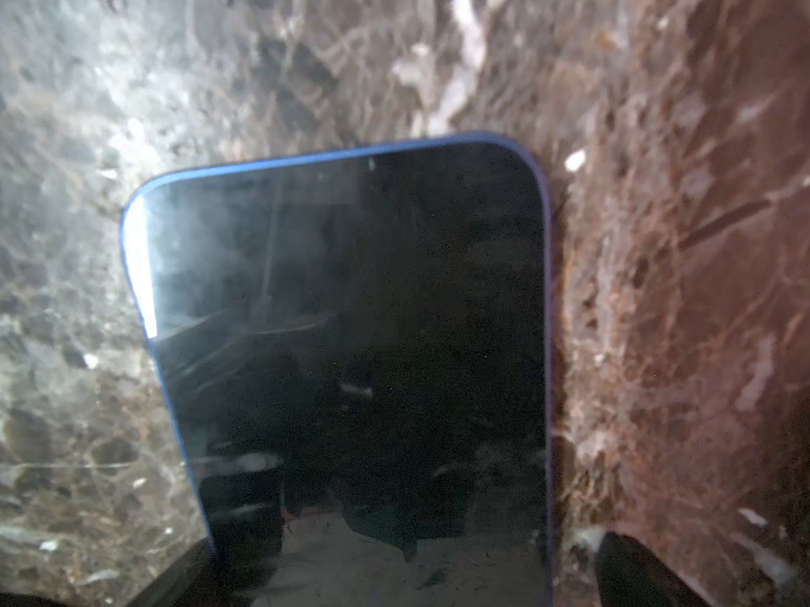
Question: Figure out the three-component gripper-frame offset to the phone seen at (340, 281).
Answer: 1.3 cm to the left, 6.4 cm up and 0.1 cm forward.

